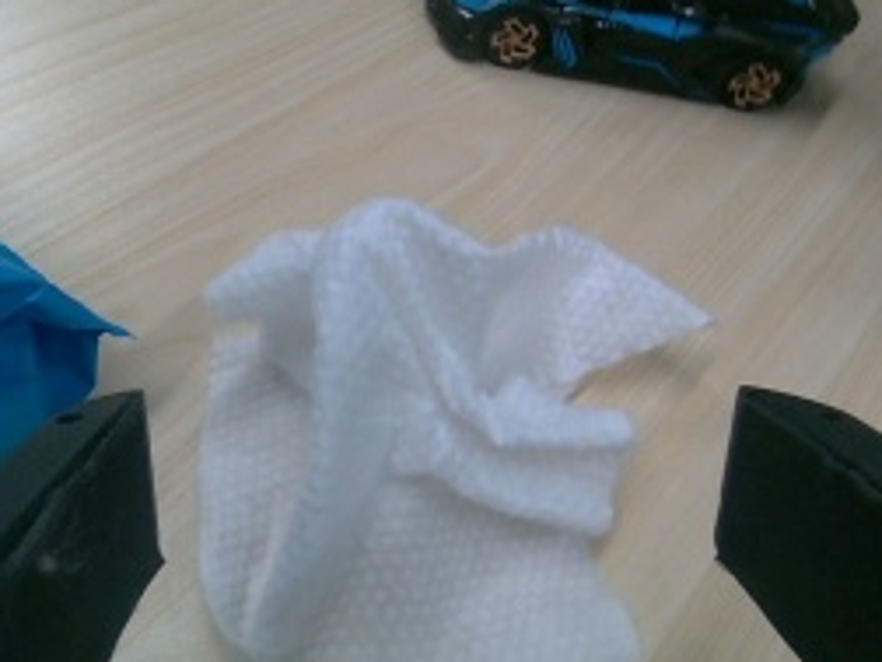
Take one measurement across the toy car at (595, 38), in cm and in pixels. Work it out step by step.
Real size ≈ 13.9 cm
Edge pixels: (442, 38), (841, 38)
Size in the image = 841 - 442 = 399 px
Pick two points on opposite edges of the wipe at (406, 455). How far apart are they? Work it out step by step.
Real size ≈ 9.6 cm
Edge pixels: (207, 415), (612, 498)
Size in the image = √((612 - 207)² + (498 - 415)²) = 413 px
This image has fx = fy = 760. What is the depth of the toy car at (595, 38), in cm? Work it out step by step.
Distance = focal length × real size / size in the image = 760 × 13.9 / 399 = 26.5 cm
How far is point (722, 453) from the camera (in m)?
0.20
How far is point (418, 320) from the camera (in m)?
0.15
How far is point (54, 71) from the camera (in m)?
0.25
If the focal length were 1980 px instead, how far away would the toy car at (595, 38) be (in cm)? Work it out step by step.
Distance = focal length × real size / size in the image = 1980 × 13.9 / 399 = 69.0 cm
